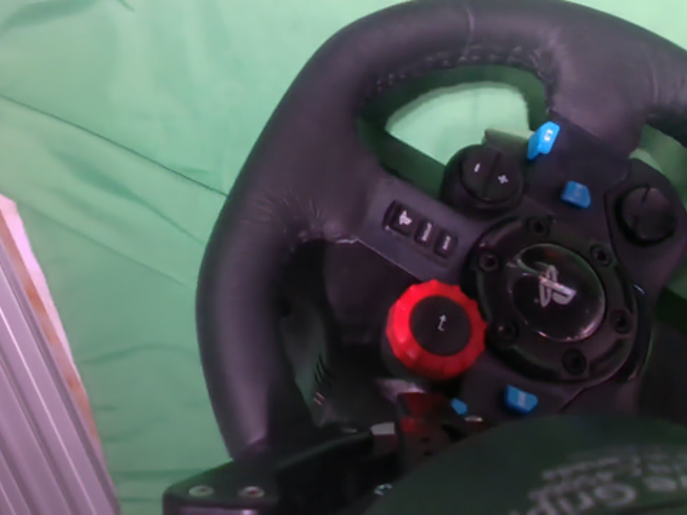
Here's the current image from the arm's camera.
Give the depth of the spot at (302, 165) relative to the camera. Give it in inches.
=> In this image, the depth of the spot at (302, 165) is roughly 9.4 in.
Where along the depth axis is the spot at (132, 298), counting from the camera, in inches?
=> Measured from the camera, the spot at (132, 298) is 19.2 in away.
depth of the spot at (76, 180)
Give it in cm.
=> The spot at (76, 180) sits 46.0 cm from the camera.
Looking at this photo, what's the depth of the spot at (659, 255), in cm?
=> The spot at (659, 255) is at a depth of 28.0 cm.
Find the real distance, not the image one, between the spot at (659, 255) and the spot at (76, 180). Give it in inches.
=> distance from the spot at (659, 255) to the spot at (76, 180) is roughly 14.8 in
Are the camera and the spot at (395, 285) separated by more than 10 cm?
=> yes
